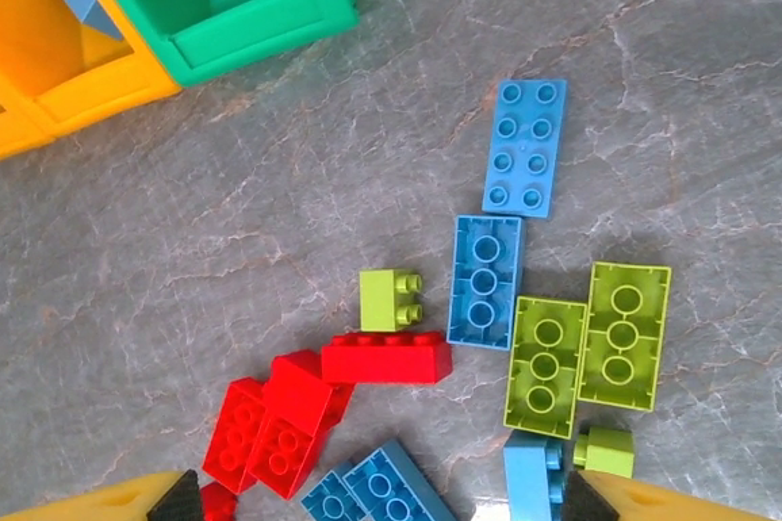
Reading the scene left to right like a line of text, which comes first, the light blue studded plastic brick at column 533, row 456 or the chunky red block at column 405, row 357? the chunky red block
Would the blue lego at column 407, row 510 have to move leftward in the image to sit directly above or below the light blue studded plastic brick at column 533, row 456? no
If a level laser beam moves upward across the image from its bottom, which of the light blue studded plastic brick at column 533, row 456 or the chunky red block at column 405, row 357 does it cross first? the light blue studded plastic brick
